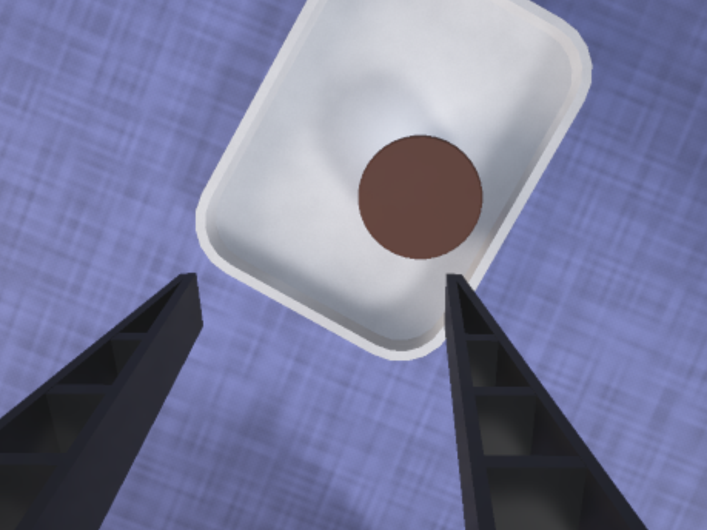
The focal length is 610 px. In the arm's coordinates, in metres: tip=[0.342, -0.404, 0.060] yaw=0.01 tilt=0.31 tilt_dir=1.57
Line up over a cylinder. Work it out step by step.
Cylinder: at (419, 197)
Where the gripper would land: (358, 227)
Error right in the picture ≈ 0.029 m
Error up in the picture ≈ 0.018 m
Picture right, in the arm's axes = (cos(yaw), sin(yaw)) = (cos(0.01), sin(0.01)) = (1.000, 0.010)
Picture up, in the arm's axes = (-sin(yaw), cos(yaw)) = (-0.010, 1.000)
Move = error right · picture right + error up · picture up = 0.029 · (1.000, 0.010) + 0.018 · (-0.010, 1.000) = (0.029, 0.018) m
New position = tip + move = (0.342, -0.404) + (0.029, 0.018) = (0.371, -0.386) m
Distance to move = √(0.029² + 0.018²) = 0.034 m
Lined up before moving (within 0.02 m)? 0.034 ≥ 0.02, so no
